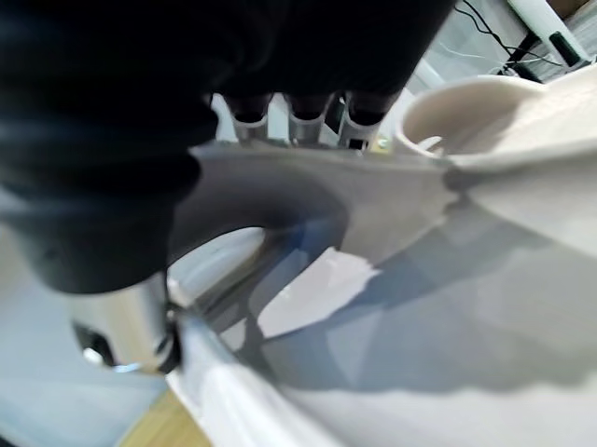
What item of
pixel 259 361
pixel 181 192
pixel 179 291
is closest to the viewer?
pixel 181 192

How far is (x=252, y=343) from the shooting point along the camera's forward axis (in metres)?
0.141

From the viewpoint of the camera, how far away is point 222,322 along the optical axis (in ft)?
0.477

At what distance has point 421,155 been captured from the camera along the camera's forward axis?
20.4cm

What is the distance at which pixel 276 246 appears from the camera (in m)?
0.155

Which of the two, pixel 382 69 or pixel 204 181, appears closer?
pixel 382 69

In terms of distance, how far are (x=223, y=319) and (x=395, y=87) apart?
12.1 centimetres

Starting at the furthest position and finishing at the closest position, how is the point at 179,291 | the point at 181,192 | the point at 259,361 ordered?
1. the point at 259,361
2. the point at 179,291
3. the point at 181,192

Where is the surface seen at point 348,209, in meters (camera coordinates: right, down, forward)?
(0.032, -0.014, 0.147)

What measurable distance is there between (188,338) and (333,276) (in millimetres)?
89

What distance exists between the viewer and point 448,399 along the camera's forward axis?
117mm

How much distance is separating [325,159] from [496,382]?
0.373ft

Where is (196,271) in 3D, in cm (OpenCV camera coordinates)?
(-4.5, 1.7, 15.1)

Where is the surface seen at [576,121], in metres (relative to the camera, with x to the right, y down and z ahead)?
(0.191, -0.076, 0.190)

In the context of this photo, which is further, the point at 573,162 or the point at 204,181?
the point at 573,162

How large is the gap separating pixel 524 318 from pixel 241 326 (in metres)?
0.131

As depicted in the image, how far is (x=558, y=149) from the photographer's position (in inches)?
6.09

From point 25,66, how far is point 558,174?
0.215m

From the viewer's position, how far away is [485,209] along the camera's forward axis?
0.544 feet

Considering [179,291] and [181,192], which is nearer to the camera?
[181,192]

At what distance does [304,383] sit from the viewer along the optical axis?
12.8cm

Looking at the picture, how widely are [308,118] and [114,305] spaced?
93 mm

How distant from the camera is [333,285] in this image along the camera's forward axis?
15.6 cm
